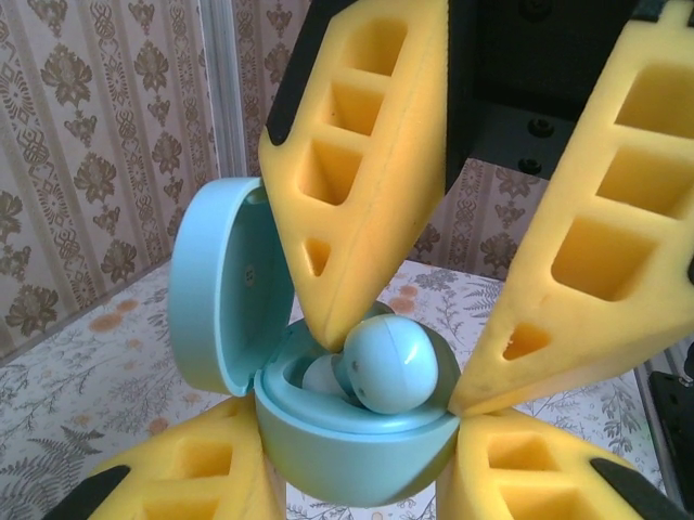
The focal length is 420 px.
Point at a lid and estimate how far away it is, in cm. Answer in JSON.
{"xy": [217, 287], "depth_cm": 6.6}
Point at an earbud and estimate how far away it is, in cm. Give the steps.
Position in the image: (393, 363)
Opposite edges: (362, 403), (391, 314)
Apparent span = sqrt((391 - 362)^2 + (403 - 314)^2) = 94 px
True span ≈ 1.4 cm
Distance = focal length * true span / apparent span = 420 * 1.4 / 94 = 6.3 cm
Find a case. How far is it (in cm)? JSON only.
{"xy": [325, 444], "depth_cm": 6.2}
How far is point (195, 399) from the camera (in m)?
0.46
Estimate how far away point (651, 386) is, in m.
0.49
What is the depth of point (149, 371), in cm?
49.5
